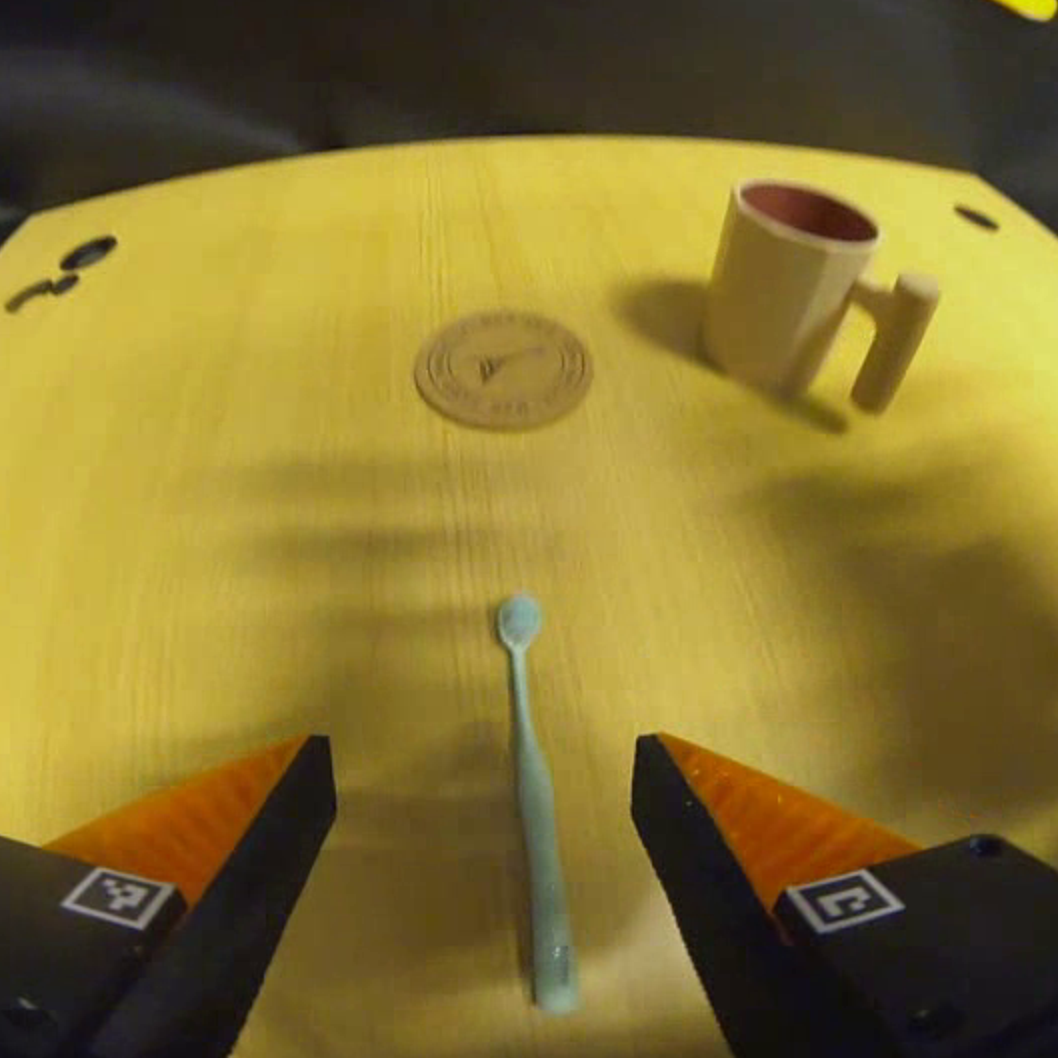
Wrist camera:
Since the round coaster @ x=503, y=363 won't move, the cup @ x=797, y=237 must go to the left in the image to meet it.
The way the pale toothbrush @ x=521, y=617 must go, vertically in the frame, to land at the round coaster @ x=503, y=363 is up.
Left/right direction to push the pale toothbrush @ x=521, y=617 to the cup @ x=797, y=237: right.
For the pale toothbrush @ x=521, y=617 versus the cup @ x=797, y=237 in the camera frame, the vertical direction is down.
